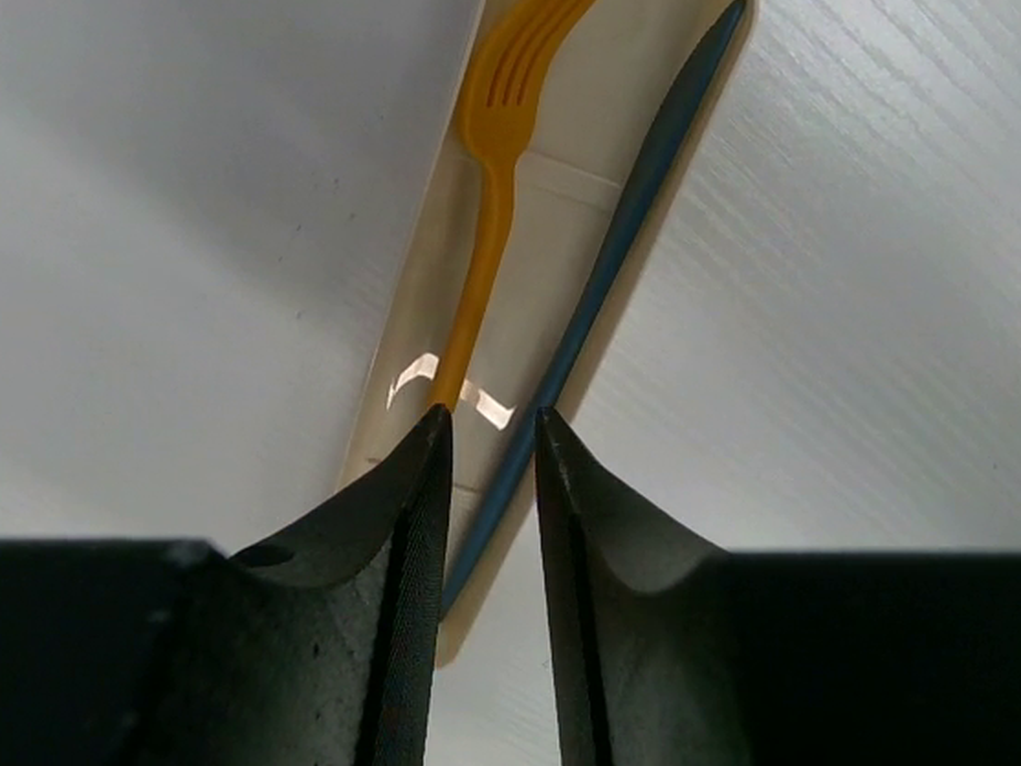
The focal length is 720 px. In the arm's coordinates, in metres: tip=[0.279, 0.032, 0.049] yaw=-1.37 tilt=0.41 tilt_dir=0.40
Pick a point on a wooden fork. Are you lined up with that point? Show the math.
Wooden fork: at (510, 65)
Where the gripper would land: (505, 342)
Gap right in the image: about 0.000 m
Gap up in the image: about 0.067 m
Image right, in the arm's axes = (cos(yaw), sin(yaw)) = (cos(-1.37), sin(-1.37)) = (0.199, -0.980)
Image up, in the arm's axes = (-sin(yaw), cos(yaw)) = (0.980, 0.199)
Move = gap right * image right + gap up * image up = 0.000 * (0.199, -0.980) + 0.067 * (0.980, 0.199) = (0.066, 0.013) m
New position = tip + move = (0.279, 0.032) + (0.066, 0.013) = (0.345, 0.045) m
Length of the move = sqrt(0.066^2 + 0.013^2) = 0.067 m
Lined up (within 0.02 m)? 0.067 >= 0.02, so no
